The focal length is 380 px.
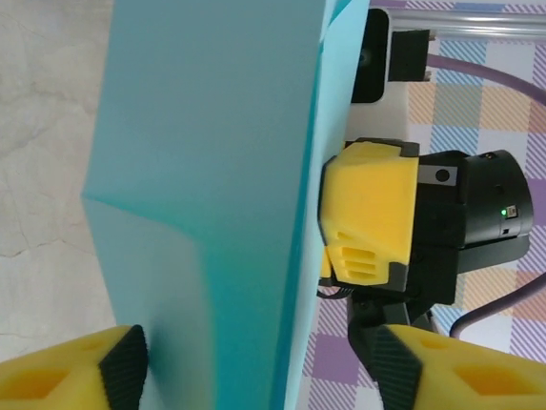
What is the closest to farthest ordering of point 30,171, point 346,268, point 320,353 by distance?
point 346,268, point 30,171, point 320,353

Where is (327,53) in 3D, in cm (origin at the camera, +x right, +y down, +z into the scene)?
(1.3, -3.6, 8.9)

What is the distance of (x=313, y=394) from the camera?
2.350ft

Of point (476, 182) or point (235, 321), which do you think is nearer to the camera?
point (235, 321)

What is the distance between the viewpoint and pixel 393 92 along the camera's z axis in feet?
0.596

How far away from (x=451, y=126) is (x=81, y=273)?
688 mm

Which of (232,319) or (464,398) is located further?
(232,319)

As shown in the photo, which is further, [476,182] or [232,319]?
[476,182]

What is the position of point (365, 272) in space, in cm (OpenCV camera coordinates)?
(3.3, 2.4, 13.6)

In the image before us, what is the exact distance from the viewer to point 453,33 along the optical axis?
28.48 inches

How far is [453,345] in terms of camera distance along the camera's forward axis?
0.254 feet

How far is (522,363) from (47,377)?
0.292 feet

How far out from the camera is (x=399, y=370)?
8.0 centimetres

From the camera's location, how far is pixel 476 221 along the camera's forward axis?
0.231 m

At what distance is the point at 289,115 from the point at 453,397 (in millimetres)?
62

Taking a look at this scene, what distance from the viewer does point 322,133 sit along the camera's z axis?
0.095 m

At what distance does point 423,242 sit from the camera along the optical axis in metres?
0.171

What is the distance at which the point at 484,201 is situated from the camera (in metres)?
0.228

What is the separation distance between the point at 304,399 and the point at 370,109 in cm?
68.0

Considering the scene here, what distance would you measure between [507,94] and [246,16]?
31.17 inches

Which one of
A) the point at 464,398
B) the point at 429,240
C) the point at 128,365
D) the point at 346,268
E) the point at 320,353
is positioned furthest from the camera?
the point at 320,353

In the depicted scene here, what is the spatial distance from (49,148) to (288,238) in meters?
0.284

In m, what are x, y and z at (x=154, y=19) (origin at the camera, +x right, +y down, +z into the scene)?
(-0.032, -0.051, 0.100)
